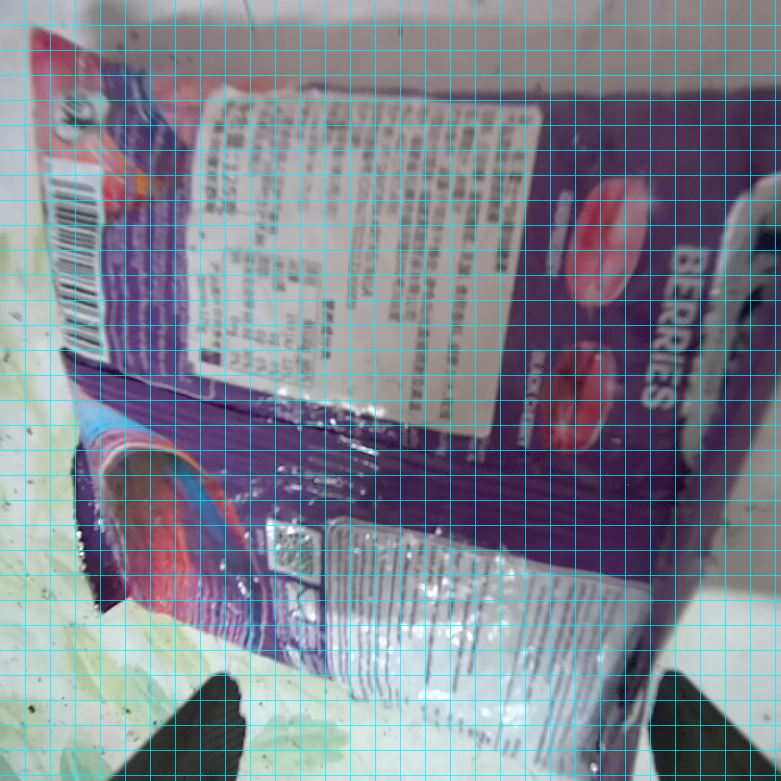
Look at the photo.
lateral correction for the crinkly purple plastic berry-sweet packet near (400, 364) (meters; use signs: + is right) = -0.006
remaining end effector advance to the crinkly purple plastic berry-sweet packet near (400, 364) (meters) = 0.015
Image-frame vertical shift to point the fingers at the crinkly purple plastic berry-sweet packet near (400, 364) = up
